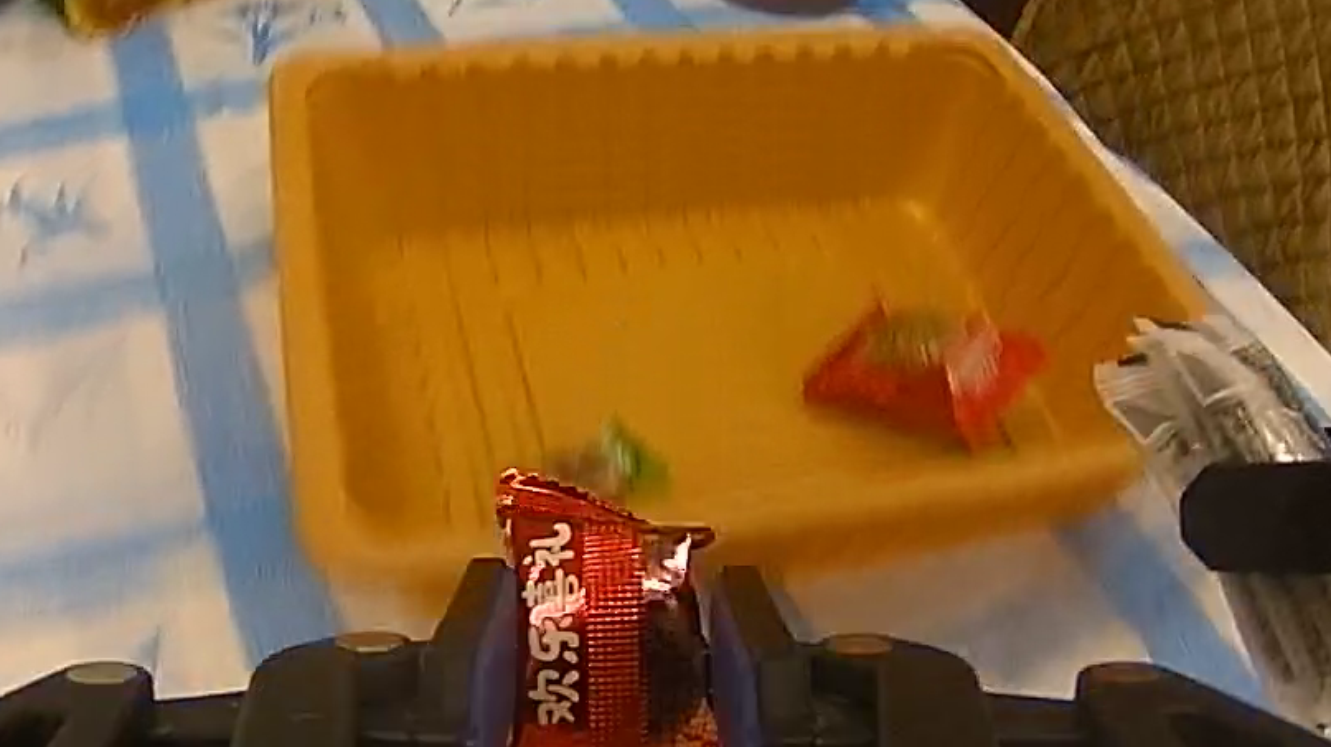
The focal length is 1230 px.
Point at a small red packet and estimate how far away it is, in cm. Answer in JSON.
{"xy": [931, 373], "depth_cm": 36.8}
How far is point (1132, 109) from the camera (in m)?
0.962
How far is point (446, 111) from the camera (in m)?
0.419
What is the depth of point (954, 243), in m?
0.464
